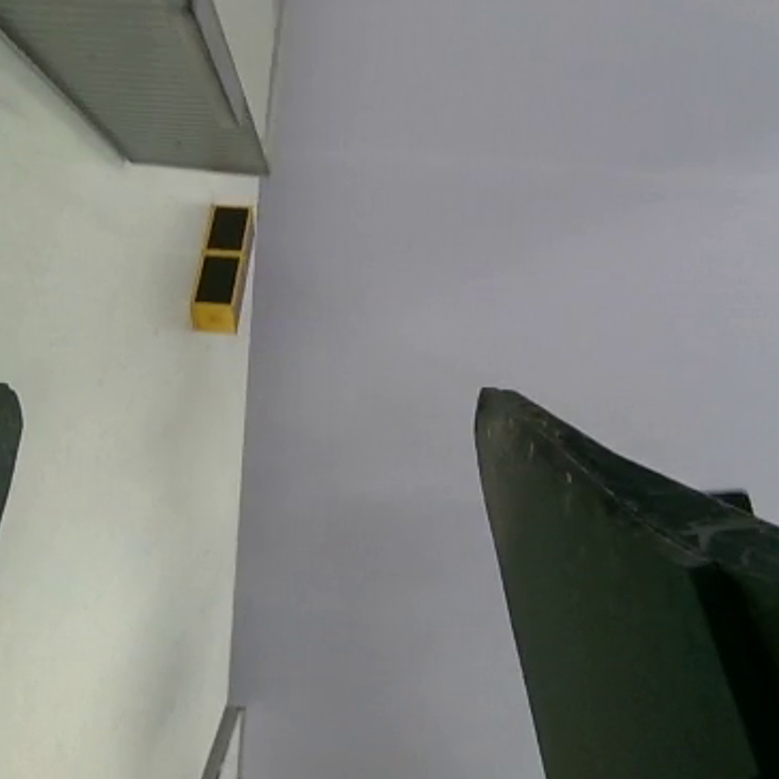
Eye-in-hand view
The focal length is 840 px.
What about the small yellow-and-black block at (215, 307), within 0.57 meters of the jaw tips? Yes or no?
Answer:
yes
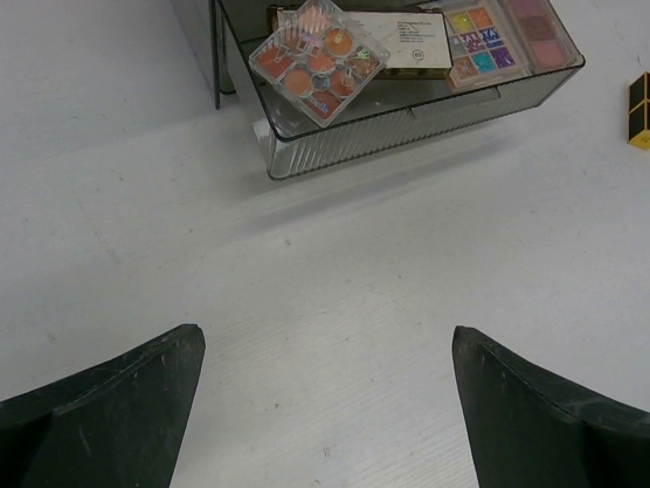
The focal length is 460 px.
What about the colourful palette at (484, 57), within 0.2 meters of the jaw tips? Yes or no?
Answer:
no
